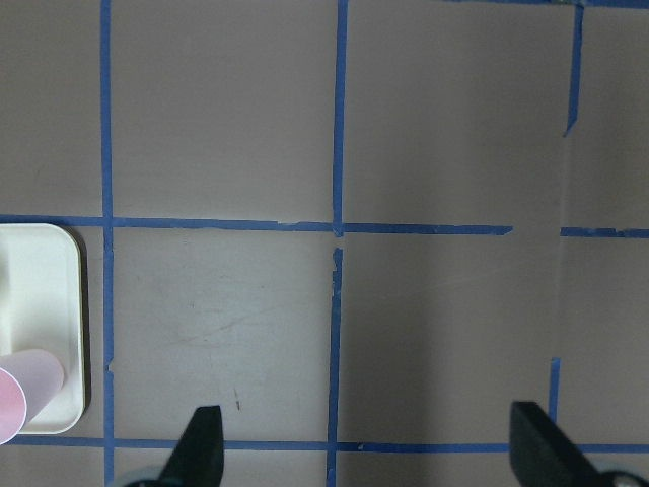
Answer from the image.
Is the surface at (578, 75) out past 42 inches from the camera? No.
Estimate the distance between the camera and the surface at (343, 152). 19.3 inches.
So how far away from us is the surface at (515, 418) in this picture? 5.6 inches.
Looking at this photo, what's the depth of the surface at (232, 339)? 19.8 inches.
